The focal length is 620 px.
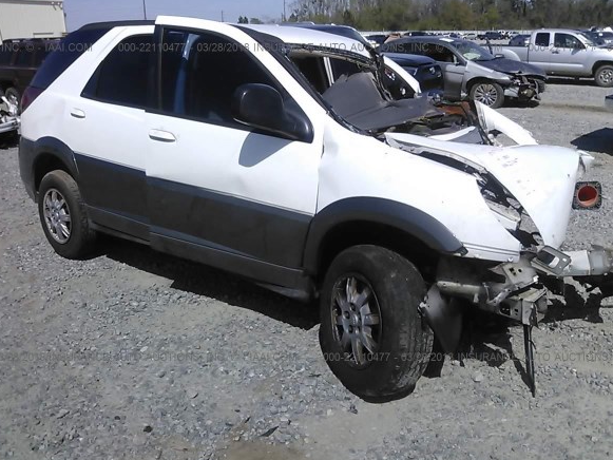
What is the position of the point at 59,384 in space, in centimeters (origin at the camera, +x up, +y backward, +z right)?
(-88, -352, -141)

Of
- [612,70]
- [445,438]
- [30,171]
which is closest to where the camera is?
[445,438]

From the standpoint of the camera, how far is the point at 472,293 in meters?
3.01

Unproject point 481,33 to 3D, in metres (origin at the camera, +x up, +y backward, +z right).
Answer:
(16.16, -50.38, 14.39)

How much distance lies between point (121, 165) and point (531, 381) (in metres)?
3.02

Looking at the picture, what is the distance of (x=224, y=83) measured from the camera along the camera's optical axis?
388 cm

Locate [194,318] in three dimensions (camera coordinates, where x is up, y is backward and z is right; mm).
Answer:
(-603, -4221, -765)

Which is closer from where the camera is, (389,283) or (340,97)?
(389,283)

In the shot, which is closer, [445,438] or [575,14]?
[445,438]

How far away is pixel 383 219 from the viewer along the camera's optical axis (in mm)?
3126

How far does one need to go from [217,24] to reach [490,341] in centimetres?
264

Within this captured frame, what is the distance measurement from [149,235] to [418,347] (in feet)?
7.03

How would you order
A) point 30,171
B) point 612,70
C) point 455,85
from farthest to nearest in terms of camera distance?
point 612,70 > point 455,85 > point 30,171

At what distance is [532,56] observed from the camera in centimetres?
2086

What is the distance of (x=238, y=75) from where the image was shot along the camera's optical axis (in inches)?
150

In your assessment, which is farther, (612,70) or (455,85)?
(612,70)

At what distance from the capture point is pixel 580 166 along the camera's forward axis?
3506 mm

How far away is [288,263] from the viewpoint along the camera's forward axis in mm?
3626

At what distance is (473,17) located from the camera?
233 ft

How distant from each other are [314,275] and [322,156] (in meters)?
0.70

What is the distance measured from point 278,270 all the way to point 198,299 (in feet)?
3.45

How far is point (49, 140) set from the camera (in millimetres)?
4971

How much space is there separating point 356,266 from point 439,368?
35.3 inches
